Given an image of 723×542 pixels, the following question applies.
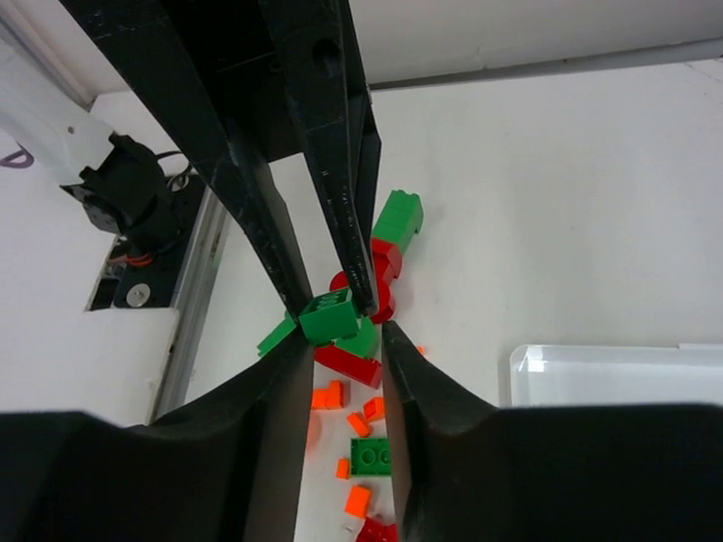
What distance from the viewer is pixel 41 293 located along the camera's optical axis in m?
0.559

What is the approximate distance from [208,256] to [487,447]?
541 mm

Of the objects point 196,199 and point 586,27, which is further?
point 586,27

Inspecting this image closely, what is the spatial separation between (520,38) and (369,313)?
0.654 meters

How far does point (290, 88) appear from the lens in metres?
0.125

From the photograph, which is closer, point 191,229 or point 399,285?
point 399,285

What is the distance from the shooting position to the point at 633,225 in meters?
0.458

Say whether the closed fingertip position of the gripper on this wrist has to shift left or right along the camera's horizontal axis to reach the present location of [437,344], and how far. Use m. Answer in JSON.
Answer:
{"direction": "right", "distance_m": 0.077}

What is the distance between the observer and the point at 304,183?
57.0 cm

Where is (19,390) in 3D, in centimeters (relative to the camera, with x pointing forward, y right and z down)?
(49.2, -38.4, 12.9)

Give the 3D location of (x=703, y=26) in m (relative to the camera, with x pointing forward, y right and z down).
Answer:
(0.630, 0.484, -0.353)

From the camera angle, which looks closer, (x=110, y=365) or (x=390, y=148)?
(x=110, y=365)

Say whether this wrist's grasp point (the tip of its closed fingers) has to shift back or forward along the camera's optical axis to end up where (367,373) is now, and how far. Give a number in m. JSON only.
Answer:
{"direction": "forward", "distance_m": 0.255}

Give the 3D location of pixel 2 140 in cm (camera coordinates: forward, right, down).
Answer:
(73.1, -59.8, -22.2)

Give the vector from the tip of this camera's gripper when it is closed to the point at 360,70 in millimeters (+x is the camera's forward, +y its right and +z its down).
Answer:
(12, 4, -93)

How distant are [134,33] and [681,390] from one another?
1.459ft

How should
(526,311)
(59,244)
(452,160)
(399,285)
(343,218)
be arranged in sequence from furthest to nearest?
(59,244) > (452,160) > (399,285) > (526,311) > (343,218)

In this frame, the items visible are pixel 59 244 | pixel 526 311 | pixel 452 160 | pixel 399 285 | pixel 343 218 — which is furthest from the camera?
pixel 59 244

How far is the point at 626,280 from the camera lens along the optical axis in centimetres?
43.1

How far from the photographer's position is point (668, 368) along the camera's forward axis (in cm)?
38.1

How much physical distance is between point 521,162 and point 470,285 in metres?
0.175

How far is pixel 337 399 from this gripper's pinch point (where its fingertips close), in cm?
28.2

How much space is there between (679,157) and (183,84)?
1.796ft

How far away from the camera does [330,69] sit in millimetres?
125

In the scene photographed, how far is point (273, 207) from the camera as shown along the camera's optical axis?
14.7cm

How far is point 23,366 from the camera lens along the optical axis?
50.7cm

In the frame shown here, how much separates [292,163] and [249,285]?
18.3 centimetres
